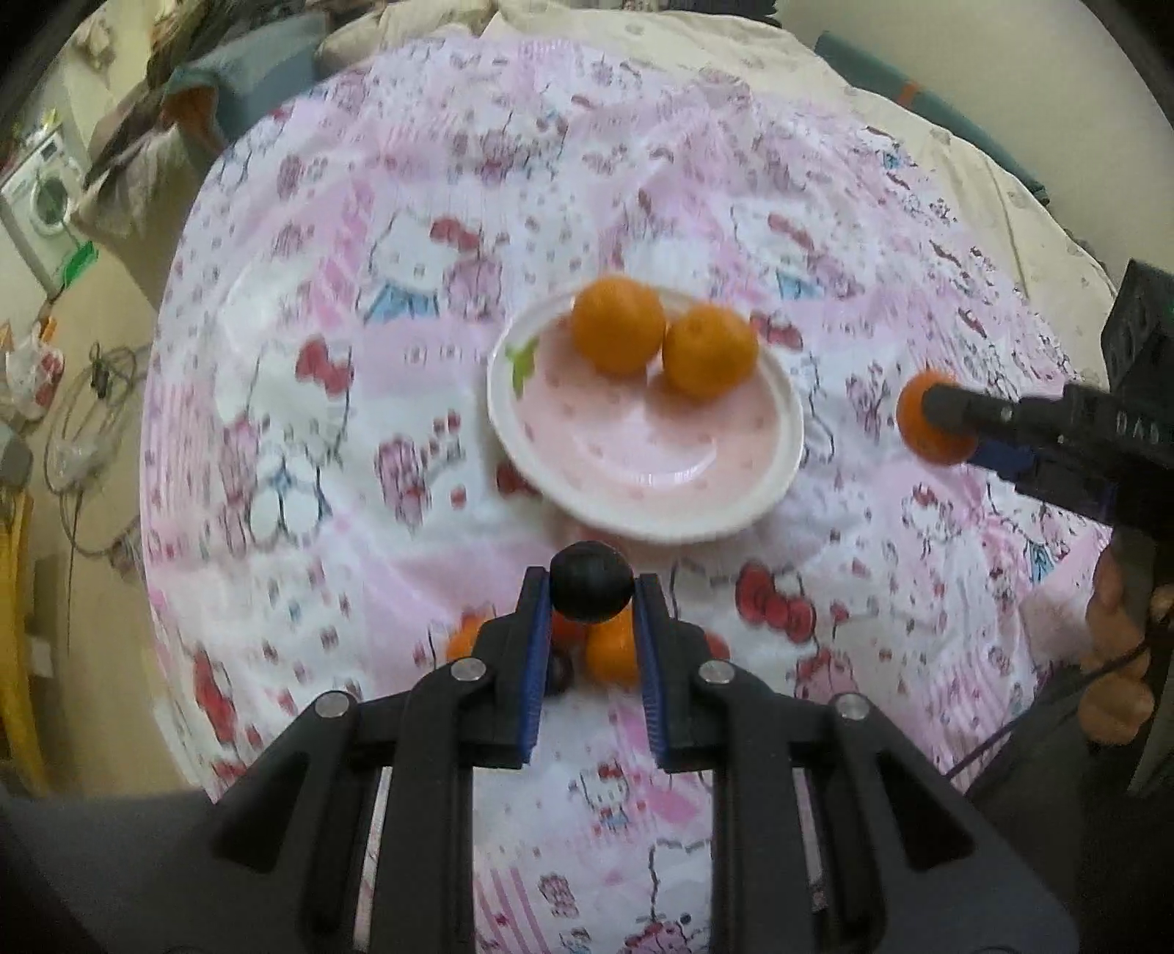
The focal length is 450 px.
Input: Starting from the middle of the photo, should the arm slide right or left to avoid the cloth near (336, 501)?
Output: right
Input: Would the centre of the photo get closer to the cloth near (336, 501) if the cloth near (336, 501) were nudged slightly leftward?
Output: no
